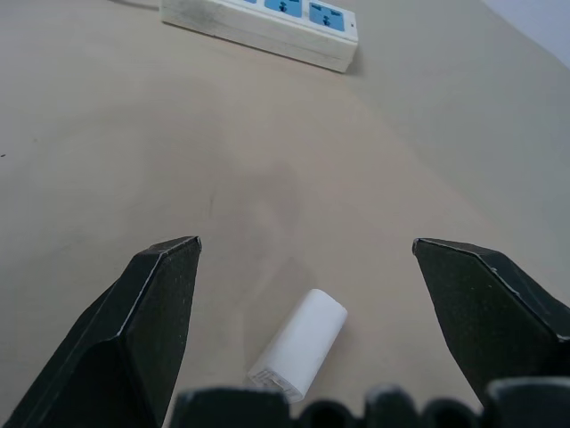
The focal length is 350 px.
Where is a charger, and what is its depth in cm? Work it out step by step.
Pixel: (301, 344)
Edge pixels: (278, 333), (324, 358)
Size in pixels = √((324 − 278)² + (358 − 333)²) = 52 px
Real size ≈ 2.6 cm
Depth = focal length × real size ÷ size in pixels = 350 × 2.6 ÷ 52 = 17.5 cm
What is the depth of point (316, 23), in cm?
31.8
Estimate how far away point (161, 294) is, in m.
0.072
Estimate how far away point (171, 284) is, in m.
0.078
